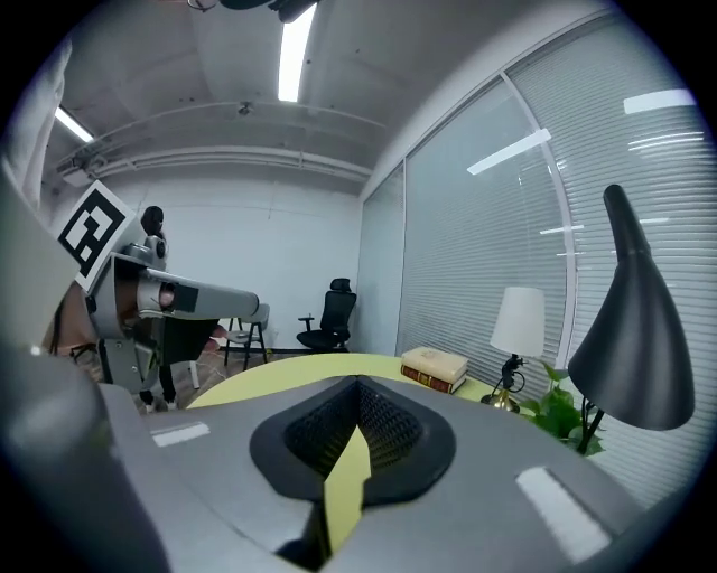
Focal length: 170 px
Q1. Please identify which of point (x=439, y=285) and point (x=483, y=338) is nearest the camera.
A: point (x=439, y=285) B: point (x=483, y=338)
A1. B

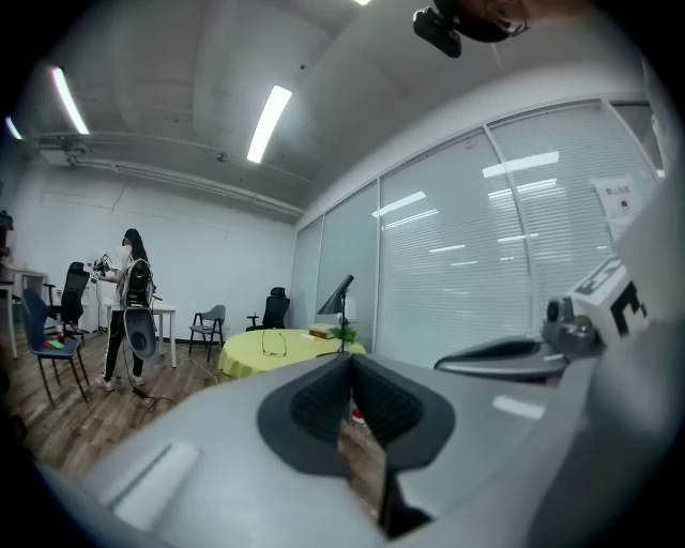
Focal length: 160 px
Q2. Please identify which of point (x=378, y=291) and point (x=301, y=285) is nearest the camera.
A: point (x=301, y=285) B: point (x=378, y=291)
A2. B

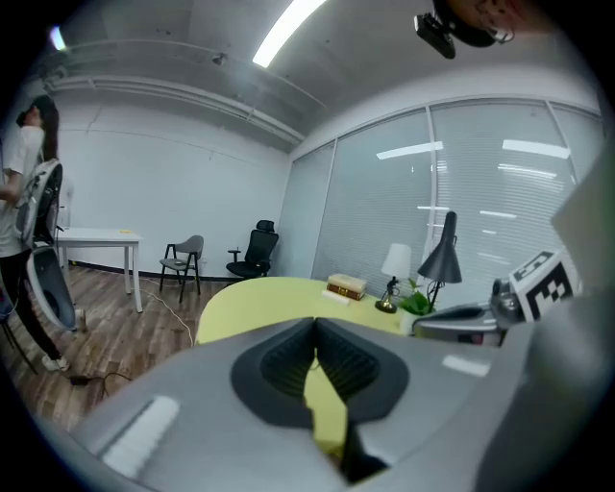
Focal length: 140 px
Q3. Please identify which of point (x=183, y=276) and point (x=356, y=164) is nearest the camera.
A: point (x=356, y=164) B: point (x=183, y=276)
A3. A

